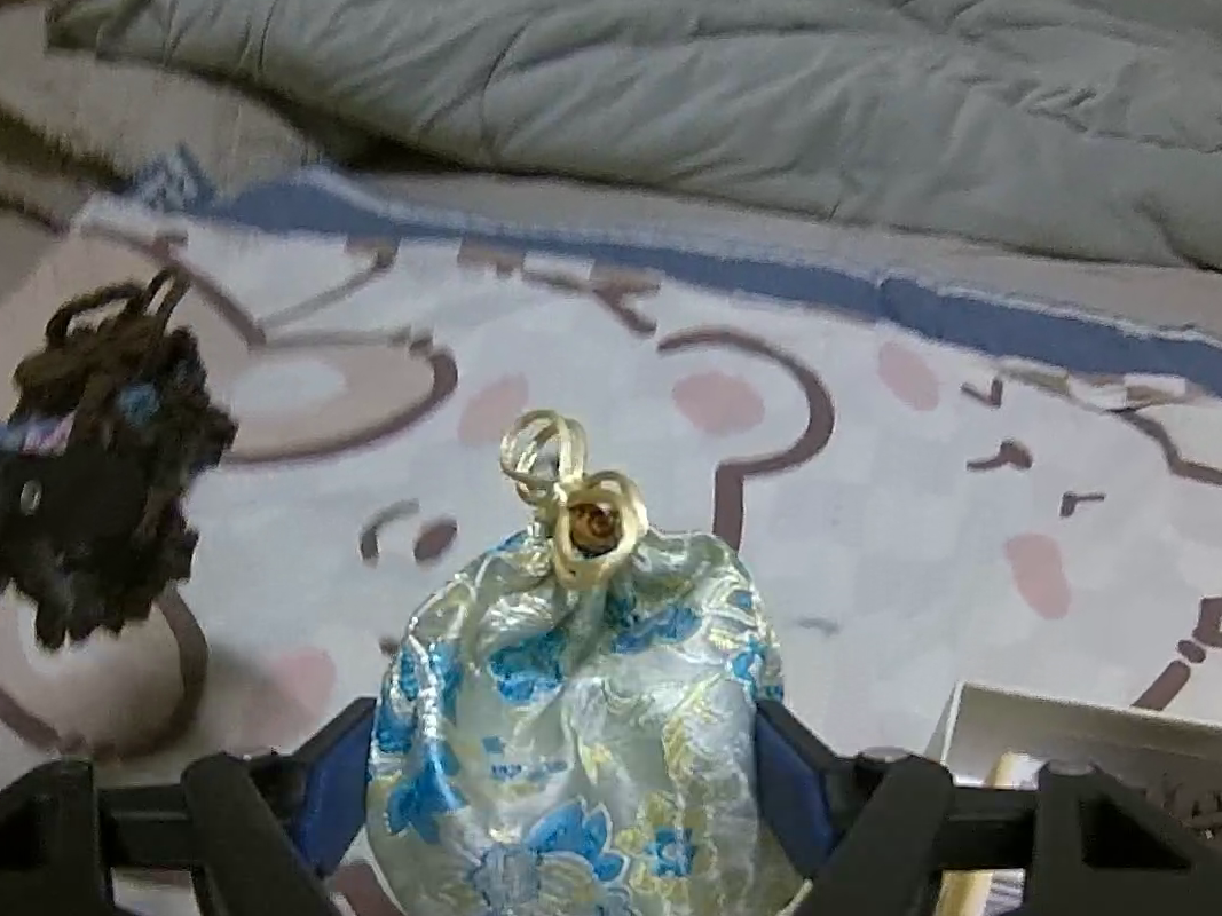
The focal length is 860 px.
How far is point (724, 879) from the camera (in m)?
0.12
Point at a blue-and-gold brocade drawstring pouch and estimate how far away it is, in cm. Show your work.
Location: (565, 704)
Edges: (385, 677), (781, 677)
Size in pixels = 781 - 385 = 396 px
Real size ~ 6.2 cm
Depth = focal length * real size / size in pixels = 860 * 6.2 / 396 = 13.5 cm
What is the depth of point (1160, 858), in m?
0.06
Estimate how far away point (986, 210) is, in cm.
53.8
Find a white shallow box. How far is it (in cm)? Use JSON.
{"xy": [991, 725], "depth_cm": 23.8}
